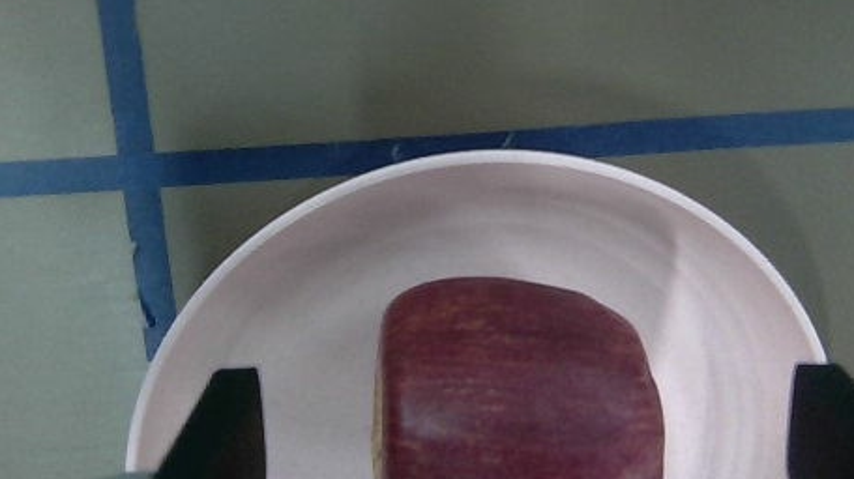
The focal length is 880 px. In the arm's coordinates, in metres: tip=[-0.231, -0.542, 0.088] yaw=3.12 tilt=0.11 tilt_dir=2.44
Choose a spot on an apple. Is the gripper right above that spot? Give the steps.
Apple: pixel (521, 442)
Spot straight below the gripper: (494, 276)
Offset right in the picture ≈ 0.002 m
Offset up in the picture ≈ -0.023 m
Picture right, in the arm's axes = (cos(yaw), sin(yaw)) = (cos(3.12), sin(3.12)) = (-1.000, 0.022)
Picture up, in the arm's axes = (-sin(yaw), cos(yaw)) = (-0.022, -1.000)
Move = offset right × picture right + offset up × picture up = 0.002 × (-1.000, 0.022) + (-0.023) × (-0.022, -1.000) = (-0.001, 0.023) m
New position = tip + move = (-0.231, -0.542) + (-0.001, 0.023) = (-0.232, -0.519) m
Distance to move = √((-0.001)² + 0.023²) = 0.023 m
Lined up (within 0.02 m)? 0.023 ≥ 0.02, so no
